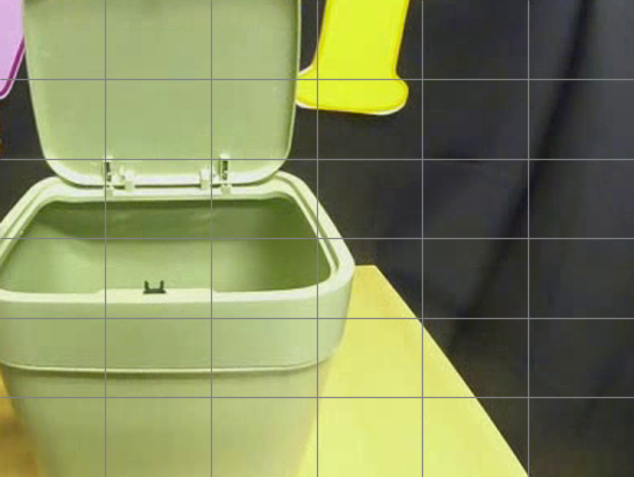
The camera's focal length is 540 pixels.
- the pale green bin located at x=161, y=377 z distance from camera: 24.1 cm
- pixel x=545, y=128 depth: 73.6 cm
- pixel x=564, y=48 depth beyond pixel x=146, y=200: 28.2 cm
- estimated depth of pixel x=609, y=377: 69.0 cm
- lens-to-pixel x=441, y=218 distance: 81.3 cm
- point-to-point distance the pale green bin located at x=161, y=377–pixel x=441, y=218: 64.4 cm
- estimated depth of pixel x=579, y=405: 72.5 cm
